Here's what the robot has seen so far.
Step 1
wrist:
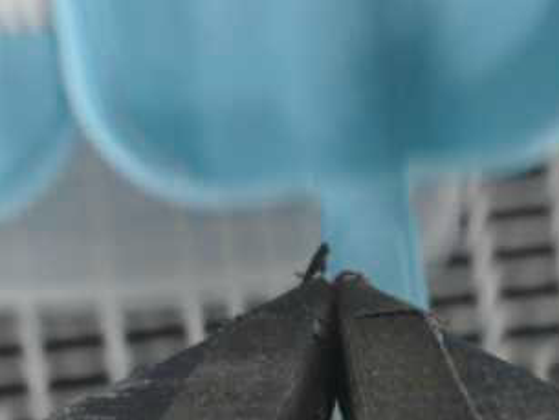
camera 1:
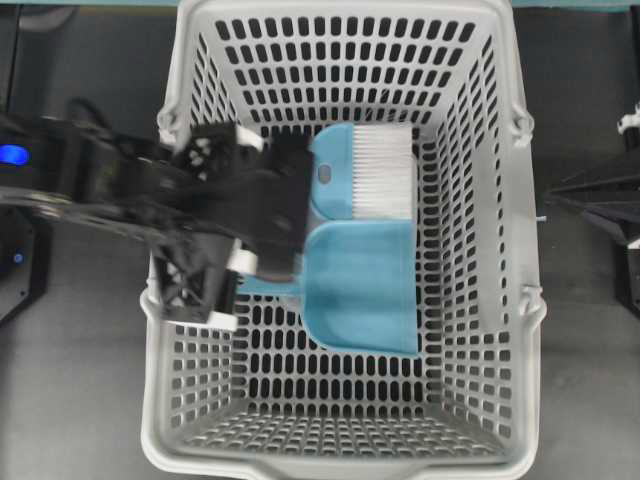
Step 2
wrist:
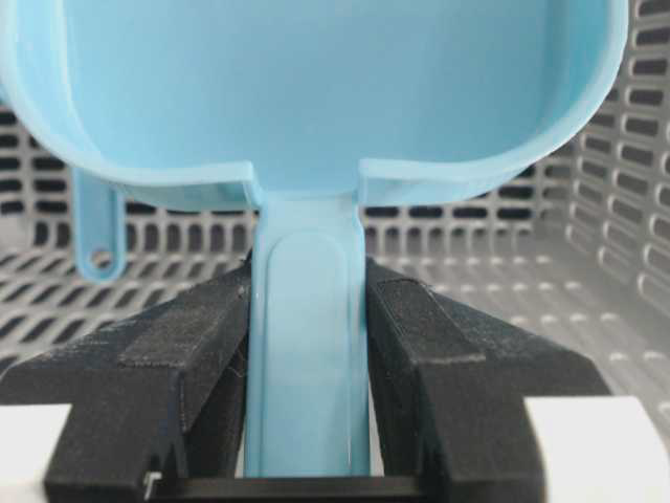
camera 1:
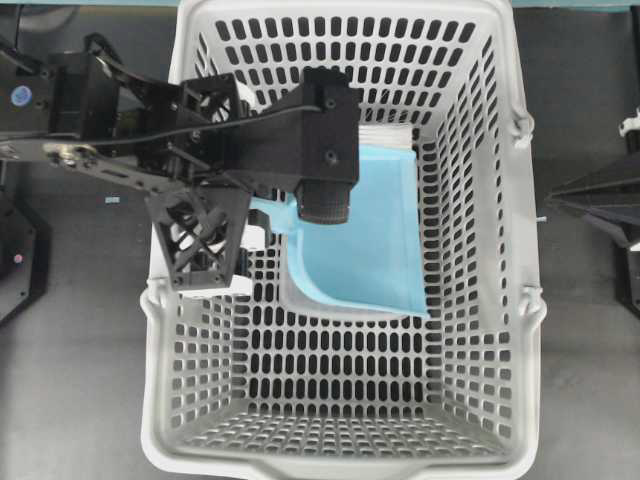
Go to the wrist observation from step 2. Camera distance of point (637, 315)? Looking through the camera, point (637, 315) is about 325 mm away.
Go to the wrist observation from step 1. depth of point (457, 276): The distance from the camera to point (457, 276) comes out to 356 mm.
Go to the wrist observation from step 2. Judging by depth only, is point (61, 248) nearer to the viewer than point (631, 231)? no
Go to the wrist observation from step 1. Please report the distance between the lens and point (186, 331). In camera coordinates, point (186, 331) has a depth of 343 mm.
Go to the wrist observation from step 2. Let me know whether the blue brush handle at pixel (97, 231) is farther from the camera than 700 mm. no
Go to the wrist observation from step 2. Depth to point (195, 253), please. From where the picture was taken, point (195, 253) is about 393 mm away.
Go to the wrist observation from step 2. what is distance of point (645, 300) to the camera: The camera sees point (645, 300) at a depth of 322 mm.
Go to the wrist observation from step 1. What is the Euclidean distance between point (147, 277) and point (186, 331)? The segment joining point (147, 277) and point (186, 331) has a length of 19 mm.
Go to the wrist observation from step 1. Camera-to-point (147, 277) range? Point (147, 277) is at a depth of 342 mm.
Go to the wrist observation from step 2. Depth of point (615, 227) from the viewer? The picture puts point (615, 227) at a depth of 350 mm.
